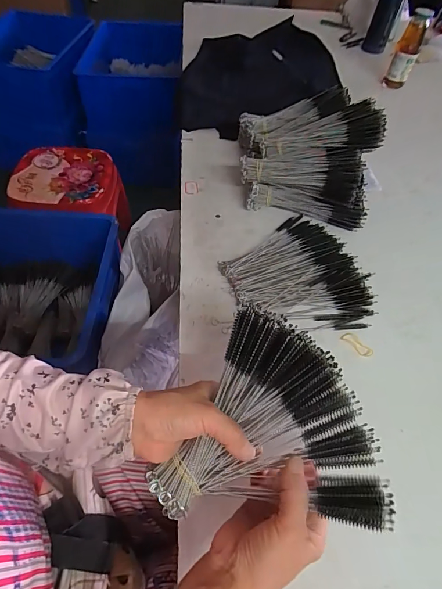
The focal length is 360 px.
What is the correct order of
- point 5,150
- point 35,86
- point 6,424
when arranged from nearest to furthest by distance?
point 6,424, point 35,86, point 5,150

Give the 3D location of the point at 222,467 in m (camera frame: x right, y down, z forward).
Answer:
(0.001, 0.161, 0.324)

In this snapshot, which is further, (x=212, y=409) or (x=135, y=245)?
(x=135, y=245)

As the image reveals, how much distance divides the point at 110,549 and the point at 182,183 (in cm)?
60.0

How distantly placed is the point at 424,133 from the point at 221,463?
34.09 inches

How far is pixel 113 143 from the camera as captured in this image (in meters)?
1.579

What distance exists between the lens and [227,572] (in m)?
0.262

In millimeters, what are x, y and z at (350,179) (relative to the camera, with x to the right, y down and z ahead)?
(200, -177, 569)

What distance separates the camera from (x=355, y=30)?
4.009ft

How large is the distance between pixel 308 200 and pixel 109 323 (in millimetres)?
480

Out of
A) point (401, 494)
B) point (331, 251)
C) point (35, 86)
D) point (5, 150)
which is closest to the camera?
point (401, 494)

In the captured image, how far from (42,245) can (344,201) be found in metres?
0.754

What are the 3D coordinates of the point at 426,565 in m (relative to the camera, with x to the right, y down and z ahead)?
(0.200, 0.265, 0.346)

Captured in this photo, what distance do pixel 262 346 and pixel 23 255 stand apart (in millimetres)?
864

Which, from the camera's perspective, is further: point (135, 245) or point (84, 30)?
point (84, 30)

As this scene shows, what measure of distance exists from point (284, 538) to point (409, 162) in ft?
2.553

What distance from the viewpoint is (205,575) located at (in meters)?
0.267

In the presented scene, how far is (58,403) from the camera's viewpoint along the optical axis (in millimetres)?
289

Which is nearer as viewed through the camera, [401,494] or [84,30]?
[401,494]

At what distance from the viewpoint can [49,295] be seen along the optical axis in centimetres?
89.0

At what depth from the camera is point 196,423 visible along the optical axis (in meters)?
0.291

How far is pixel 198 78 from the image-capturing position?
0.979 metres

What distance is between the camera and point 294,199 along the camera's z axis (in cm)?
63.5
